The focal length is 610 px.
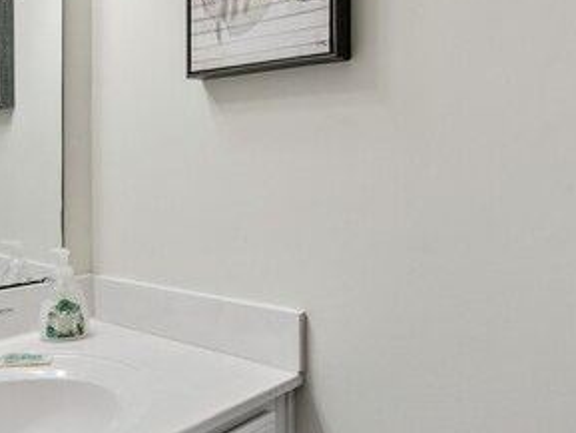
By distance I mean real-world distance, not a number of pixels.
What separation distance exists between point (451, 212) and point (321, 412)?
1.37 ft

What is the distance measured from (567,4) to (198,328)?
2.71 ft

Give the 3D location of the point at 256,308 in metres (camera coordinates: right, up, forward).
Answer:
(-0.07, -0.17, 1.17)

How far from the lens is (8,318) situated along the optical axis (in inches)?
49.2

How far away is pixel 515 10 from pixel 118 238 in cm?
91

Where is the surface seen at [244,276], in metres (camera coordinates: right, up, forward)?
(-0.09, -0.11, 1.20)

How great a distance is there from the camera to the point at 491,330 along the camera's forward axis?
0.98 meters

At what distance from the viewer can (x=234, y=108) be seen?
1.18 metres

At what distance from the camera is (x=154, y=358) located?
3.85 feet

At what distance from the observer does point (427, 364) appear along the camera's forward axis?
1032 mm

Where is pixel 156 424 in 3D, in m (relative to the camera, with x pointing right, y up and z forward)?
(-0.19, -0.30, 0.88)

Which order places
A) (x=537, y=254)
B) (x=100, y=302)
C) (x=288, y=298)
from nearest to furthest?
(x=537, y=254)
(x=288, y=298)
(x=100, y=302)

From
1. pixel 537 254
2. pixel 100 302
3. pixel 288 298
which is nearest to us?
pixel 537 254

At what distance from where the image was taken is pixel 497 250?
3.18 feet

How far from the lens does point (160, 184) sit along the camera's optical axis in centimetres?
130

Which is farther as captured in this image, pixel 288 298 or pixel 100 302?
pixel 100 302

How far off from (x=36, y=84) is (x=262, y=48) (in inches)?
22.5

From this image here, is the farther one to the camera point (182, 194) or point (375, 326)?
point (182, 194)

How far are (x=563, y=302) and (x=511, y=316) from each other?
7 centimetres

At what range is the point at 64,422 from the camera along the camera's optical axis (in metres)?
1.05

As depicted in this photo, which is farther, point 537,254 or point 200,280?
point 200,280

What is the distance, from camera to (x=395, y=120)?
103 centimetres

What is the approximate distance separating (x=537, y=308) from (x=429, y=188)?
216mm
